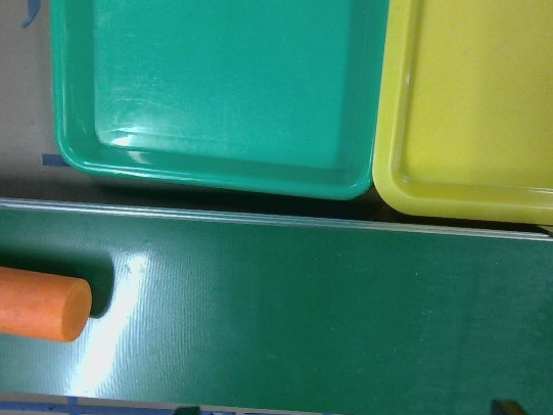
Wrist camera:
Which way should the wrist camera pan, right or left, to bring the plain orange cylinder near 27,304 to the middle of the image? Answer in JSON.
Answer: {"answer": "left"}
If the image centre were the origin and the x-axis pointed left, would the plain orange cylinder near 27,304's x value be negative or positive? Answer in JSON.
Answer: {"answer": "positive"}
